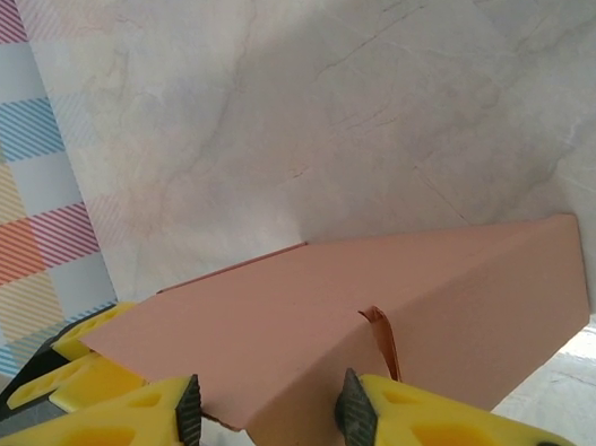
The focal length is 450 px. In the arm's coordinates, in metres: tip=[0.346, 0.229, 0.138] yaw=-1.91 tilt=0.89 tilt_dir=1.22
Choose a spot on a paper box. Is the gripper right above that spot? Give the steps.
Paper box: at (455, 313)
Spot straight below the gripper: (284, 390)
Error right in the picture ~ 0.007 m
Error up in the picture ~ -0.003 m
Picture right, in the arm's axes = (cos(yaw), sin(yaw)) = (cos(-1.91), sin(-1.91)) = (-0.333, -0.943)
Picture up, in the arm's axes = (-sin(yaw), cos(yaw)) = (0.943, -0.333)
Move = error right * picture right + error up * picture up = 0.007 * (-0.333, -0.943) + (-0.003) * (0.943, -0.333) = (-0.005, -0.006) m
New position = tip + move = (0.346, 0.229) + (-0.005, -0.006) = (0.341, 0.223) m
Distance to move = sqrt((-0.005)**2 + (-0.006)**2) = 0.008 m
Lined up (within 0.02 m)? 0.008 < 0.02, so yes
